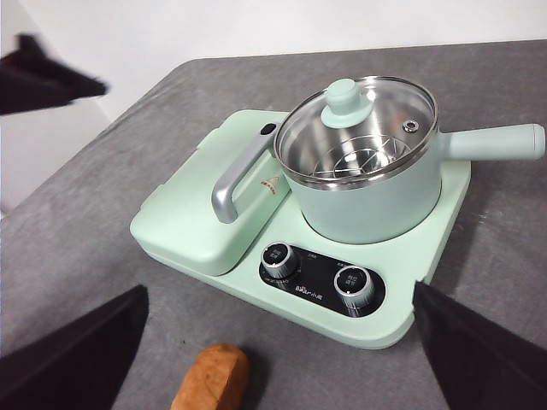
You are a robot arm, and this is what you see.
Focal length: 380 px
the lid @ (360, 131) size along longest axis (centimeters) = 15
